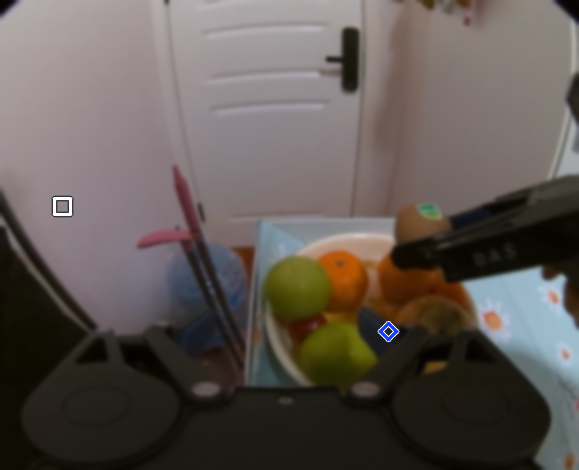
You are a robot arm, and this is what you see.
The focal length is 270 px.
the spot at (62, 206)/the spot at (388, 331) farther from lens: the spot at (62, 206)
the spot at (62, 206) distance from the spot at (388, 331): 0.663 metres
